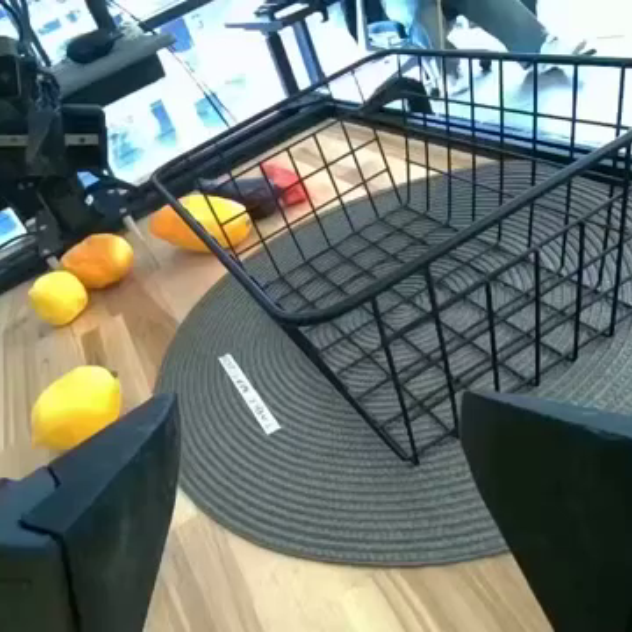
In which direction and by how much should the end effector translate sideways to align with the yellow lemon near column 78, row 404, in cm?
Left by 14.3 centimeters.

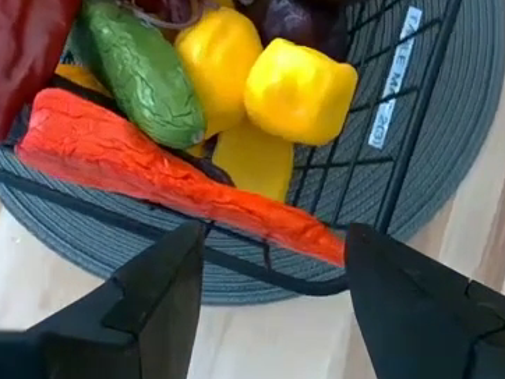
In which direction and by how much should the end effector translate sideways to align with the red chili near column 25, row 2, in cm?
Left by 10.1 centimeters.

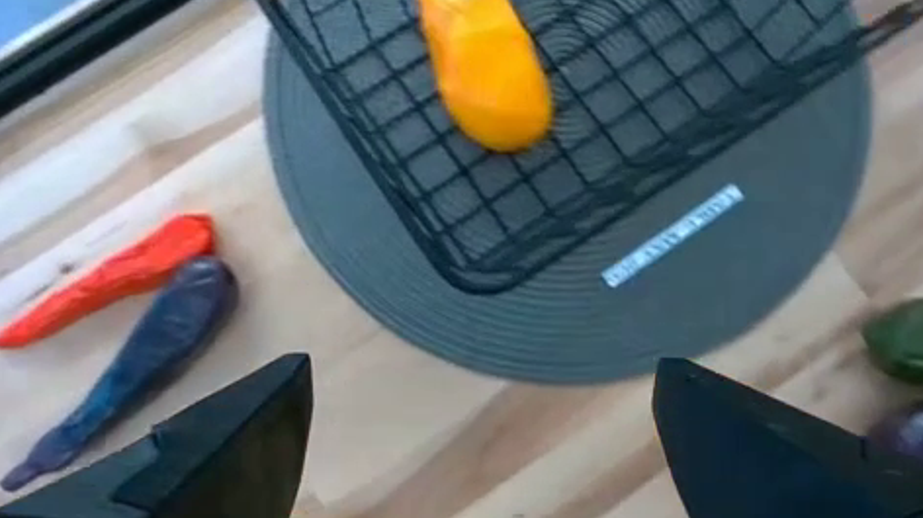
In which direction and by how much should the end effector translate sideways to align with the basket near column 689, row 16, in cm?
Right by 14.7 centimeters.

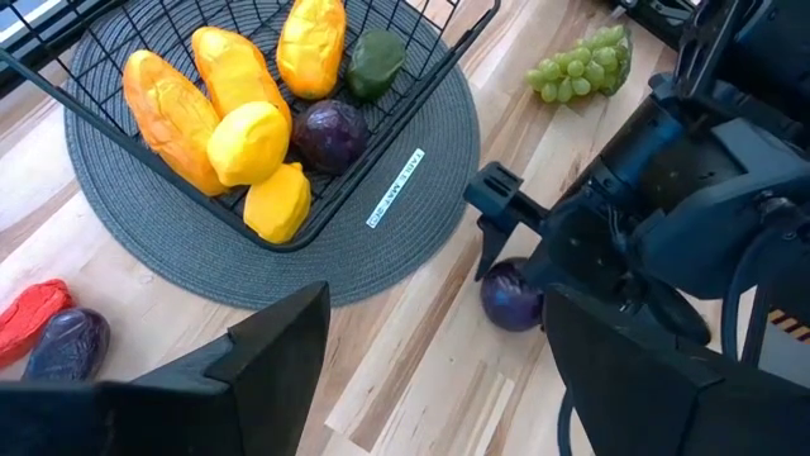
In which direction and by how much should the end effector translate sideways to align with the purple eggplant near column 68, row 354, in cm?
Left by 23.5 centimeters.

